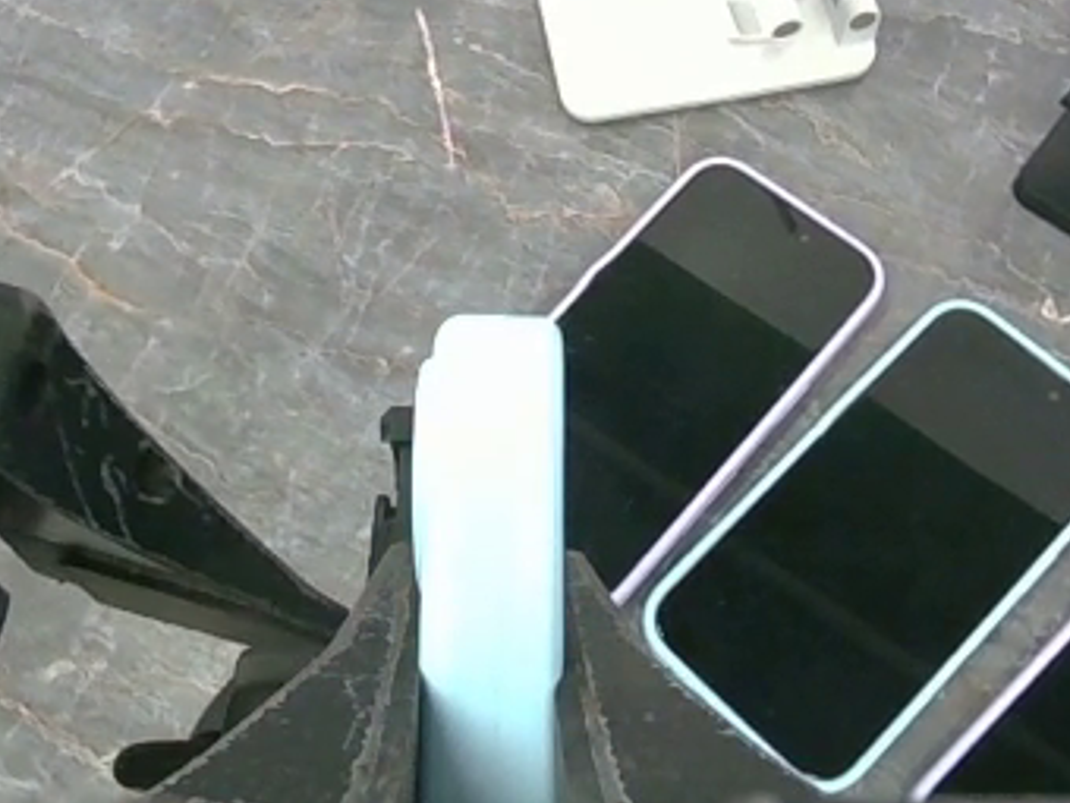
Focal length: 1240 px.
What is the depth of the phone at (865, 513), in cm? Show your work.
True size ≈ 7.5 cm
Opposite edges: (793, 447), (990, 628)
Size in pixels = √((990 − 793)² + (628 − 447)²) = 268 px
Depth = focal length × true size / size in pixels = 1240 × 7.5 / 268 = 34.7 cm
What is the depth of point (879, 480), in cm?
36.3
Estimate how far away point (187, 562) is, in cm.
18.6
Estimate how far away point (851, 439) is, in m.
0.368
